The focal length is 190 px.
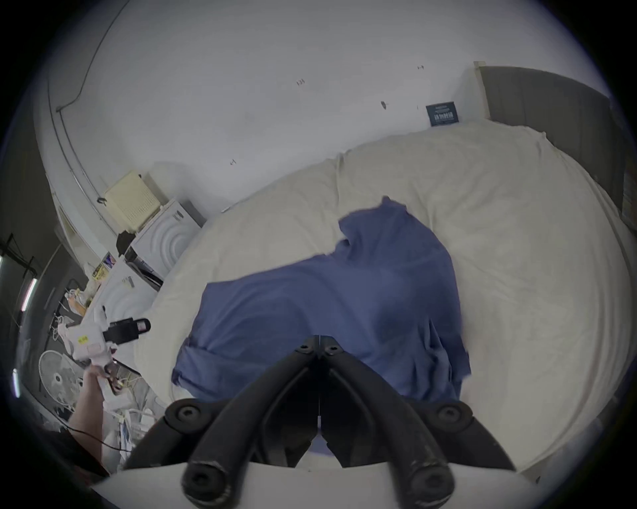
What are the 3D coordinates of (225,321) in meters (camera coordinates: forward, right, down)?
(0.381, -0.212, 0.152)

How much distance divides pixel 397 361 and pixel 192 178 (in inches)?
65.22

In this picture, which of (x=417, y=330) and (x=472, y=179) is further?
(x=472, y=179)

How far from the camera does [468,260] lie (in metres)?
0.24

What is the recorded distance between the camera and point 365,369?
6.9cm

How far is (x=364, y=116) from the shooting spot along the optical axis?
0.79 m

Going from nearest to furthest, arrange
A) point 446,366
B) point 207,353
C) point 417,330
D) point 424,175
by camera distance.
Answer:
1. point 446,366
2. point 417,330
3. point 207,353
4. point 424,175

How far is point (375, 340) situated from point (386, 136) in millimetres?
1013

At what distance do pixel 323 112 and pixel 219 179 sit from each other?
0.87 meters

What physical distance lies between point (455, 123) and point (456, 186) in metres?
0.74

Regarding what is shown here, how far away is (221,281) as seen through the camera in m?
0.53

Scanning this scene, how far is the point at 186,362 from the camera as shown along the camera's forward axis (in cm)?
32.6

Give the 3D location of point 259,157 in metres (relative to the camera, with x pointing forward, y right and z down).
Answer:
(1.049, -0.371, -0.609)

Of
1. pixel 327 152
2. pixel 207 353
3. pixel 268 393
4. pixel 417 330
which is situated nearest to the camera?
pixel 268 393

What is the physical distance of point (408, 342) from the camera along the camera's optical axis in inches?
7.19

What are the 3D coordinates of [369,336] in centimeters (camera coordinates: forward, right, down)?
(21.6, 6.3, 10.2)

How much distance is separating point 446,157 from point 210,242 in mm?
1063

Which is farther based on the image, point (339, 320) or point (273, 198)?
point (273, 198)

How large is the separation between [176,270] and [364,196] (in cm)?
106.1

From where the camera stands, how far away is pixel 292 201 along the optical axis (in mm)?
698

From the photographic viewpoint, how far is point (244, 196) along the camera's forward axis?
4.177 feet

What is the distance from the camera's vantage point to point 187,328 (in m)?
0.46

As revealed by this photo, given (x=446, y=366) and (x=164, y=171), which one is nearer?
(x=446, y=366)
